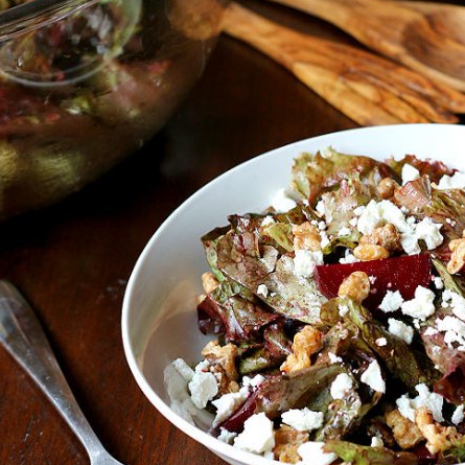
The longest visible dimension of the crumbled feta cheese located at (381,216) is 0.8 inches.
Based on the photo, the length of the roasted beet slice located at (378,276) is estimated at 1.8 inches.
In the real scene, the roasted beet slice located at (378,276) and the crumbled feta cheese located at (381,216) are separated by 1.4 inches, point to point.
